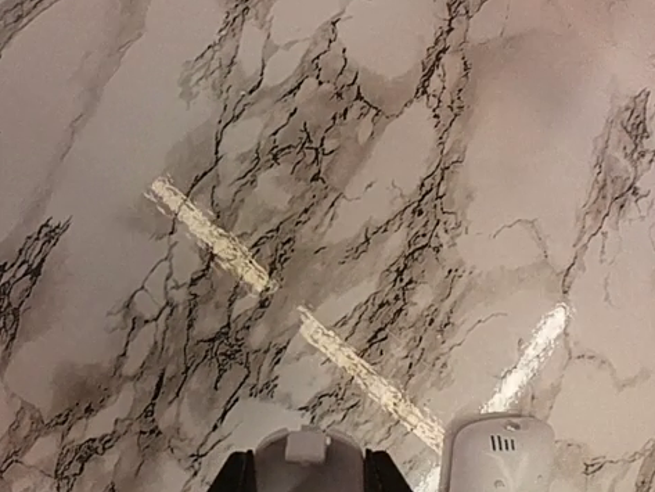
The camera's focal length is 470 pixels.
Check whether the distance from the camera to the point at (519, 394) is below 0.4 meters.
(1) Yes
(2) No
(1)
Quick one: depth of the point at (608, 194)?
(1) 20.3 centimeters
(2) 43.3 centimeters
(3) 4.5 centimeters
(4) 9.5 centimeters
(1)
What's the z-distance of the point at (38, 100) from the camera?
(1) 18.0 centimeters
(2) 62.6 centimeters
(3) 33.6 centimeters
(1)
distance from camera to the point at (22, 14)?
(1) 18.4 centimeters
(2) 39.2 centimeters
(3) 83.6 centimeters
(1)
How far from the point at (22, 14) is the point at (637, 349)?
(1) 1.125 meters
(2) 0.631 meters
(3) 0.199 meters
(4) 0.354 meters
(4)
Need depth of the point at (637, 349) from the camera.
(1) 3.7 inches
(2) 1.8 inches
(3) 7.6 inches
(3)
